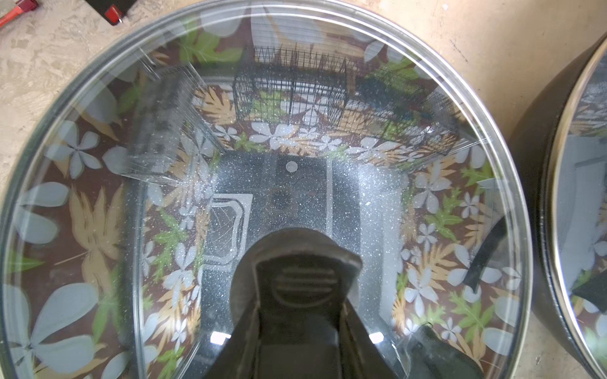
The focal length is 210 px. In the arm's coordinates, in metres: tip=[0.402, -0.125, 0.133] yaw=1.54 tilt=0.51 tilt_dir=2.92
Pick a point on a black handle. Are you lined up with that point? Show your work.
Black handle: at (296, 262)
Spot straight below the gripper: (301, 306)
Offset right in the image ~ -0.004 m
Offset up in the image ~ 0.026 m
Image right, in the arm's axes = (cos(yaw), sin(yaw)) = (cos(1.54), sin(1.54)) = (0.031, 1.000)
Image up, in the arm's axes = (-sin(yaw), cos(yaw)) = (-1.000, 0.031)
Move = offset right * image right + offset up * image up = -0.004 * (0.031, 1.000) + 0.026 * (-1.000, 0.031) = (-0.026, -0.003) m
Target = tip + move = (0.402, -0.125) + (-0.026, -0.003) = (0.376, -0.128) m
Length of the move = sqrt((-0.026)**2 + (-0.003)**2) = 0.026 m
Lined up (within 0.02 m)? 0.026 >= 0.02, so no
